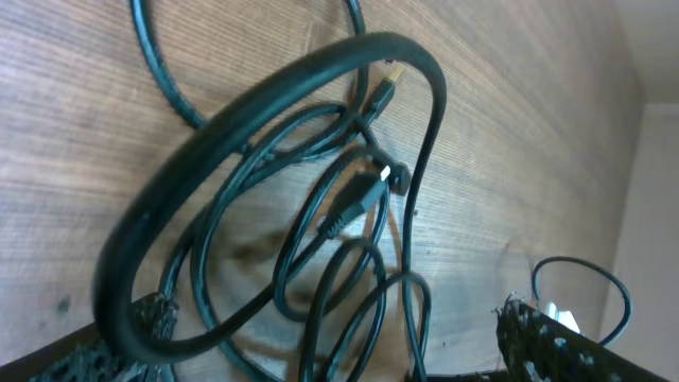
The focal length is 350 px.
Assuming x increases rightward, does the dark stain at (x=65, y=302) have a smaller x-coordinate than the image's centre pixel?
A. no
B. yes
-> B.
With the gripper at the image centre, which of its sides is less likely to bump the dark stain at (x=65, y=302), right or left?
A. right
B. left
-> A.
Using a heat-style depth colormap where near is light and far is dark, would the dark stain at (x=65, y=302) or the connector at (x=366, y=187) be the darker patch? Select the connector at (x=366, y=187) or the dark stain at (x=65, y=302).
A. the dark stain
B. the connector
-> B.
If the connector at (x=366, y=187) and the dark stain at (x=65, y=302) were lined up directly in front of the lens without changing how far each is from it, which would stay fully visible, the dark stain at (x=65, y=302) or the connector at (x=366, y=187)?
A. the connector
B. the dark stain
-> B.
